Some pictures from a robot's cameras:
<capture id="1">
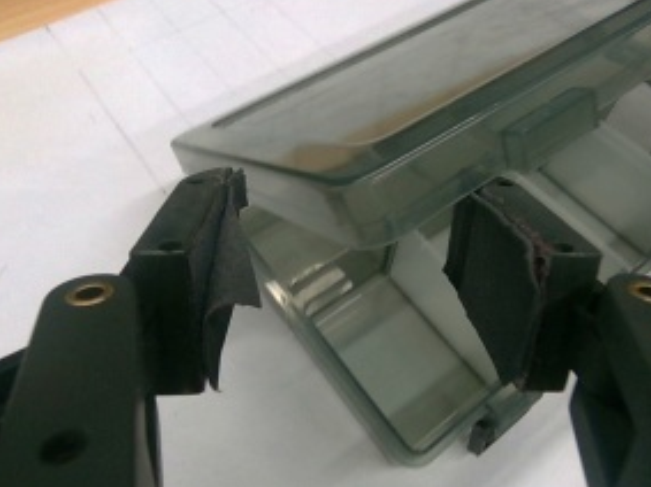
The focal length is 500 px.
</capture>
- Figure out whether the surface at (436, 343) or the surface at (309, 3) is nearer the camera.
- the surface at (436, 343)
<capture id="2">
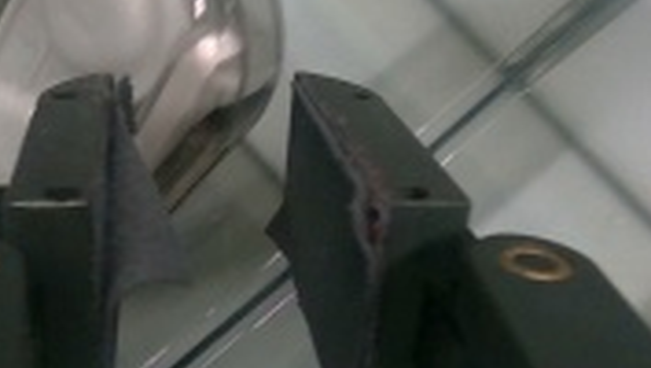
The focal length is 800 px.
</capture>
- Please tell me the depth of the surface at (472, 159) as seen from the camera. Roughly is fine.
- around 16 centimetres
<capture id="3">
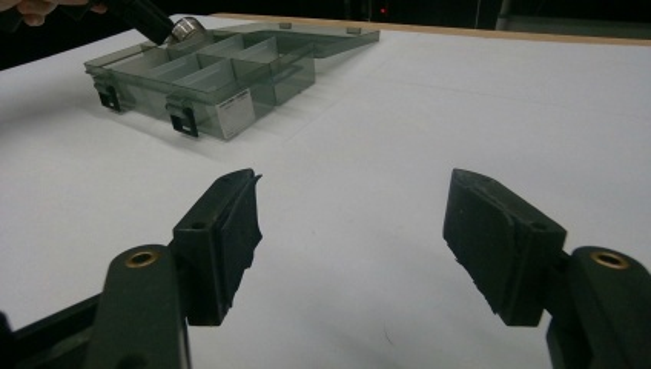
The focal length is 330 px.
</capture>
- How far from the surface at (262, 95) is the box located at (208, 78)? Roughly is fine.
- around 5 centimetres
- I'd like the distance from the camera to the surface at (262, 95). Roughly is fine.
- around 28 centimetres
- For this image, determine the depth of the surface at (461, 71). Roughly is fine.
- around 33 centimetres
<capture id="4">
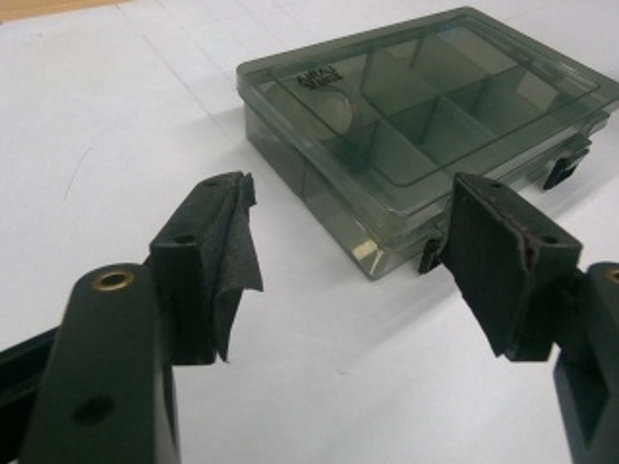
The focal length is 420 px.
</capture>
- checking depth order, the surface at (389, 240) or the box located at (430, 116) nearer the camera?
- the surface at (389, 240)
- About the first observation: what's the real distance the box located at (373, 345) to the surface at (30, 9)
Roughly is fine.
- around 32 centimetres
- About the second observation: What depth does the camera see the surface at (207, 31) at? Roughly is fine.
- around 10 centimetres
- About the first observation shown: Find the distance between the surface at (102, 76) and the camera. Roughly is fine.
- around 27 centimetres
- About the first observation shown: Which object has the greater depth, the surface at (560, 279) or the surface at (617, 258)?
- the surface at (617, 258)
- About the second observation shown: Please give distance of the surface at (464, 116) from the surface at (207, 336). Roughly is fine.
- around 7 centimetres
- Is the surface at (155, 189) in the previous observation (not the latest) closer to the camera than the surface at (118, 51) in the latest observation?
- yes
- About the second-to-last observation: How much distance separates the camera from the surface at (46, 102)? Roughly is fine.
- around 37 centimetres
